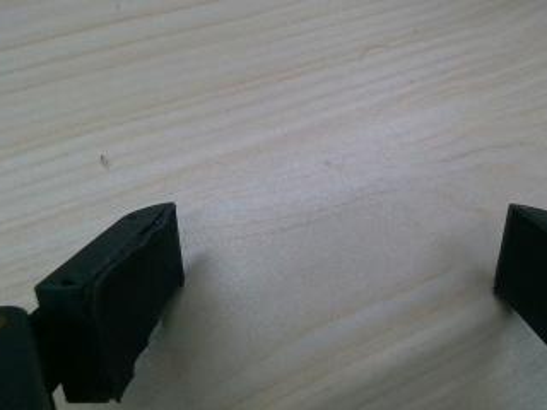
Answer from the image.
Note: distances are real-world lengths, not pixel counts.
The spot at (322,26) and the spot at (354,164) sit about 6.7 cm from each other.
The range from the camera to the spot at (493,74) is 12.8 cm.
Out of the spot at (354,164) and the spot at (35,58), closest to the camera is the spot at (354,164).
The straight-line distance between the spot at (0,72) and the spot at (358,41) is 13.4 cm.
